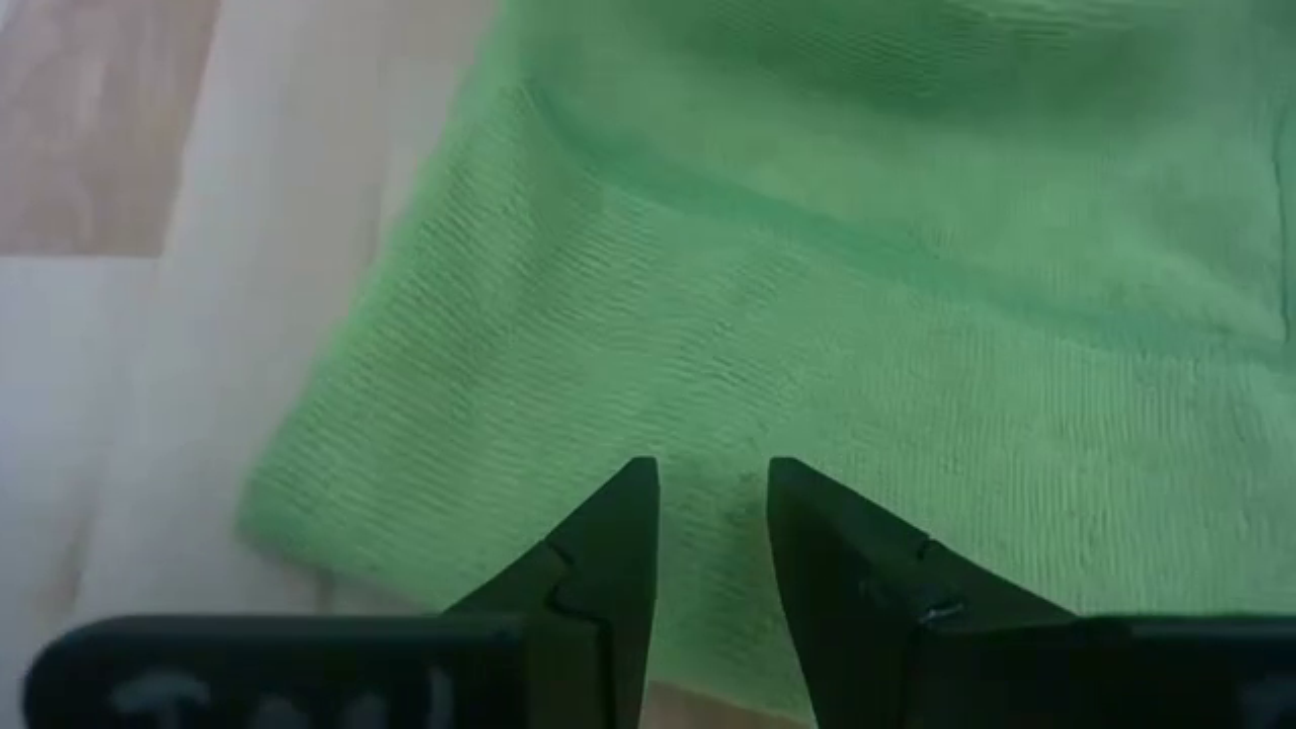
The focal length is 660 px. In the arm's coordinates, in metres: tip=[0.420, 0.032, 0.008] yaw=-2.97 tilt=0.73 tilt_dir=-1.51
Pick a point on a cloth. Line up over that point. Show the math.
Cloth: pixel (871, 235)
Where the gripper would land: (706, 489)
Error right in the picture ≈ 0.036 m
Error up in the picture ≈ 0.053 m
Picture right, in the arm's axes = (cos(yaw), sin(yaw)) = (cos(-2.97), sin(-2.97)) = (-0.985, -0.171)
Picture up, in the arm's axes = (-sin(yaw), cos(yaw)) = (0.171, -0.985)
Move = error right × picture right + error up × picture up = 0.036 × (-0.985, -0.171) + 0.053 × (0.171, -0.985) = (-0.026, -0.058) m
New position = tip + move = (0.420, 0.032) + (-0.026, -0.058) = (0.394, -0.026) m
Length of the move = √((-0.026)² + (-0.058)²) = 0.064 m
Lined up before moving (within 0.02 m)? 0.064 ≥ 0.02, so no
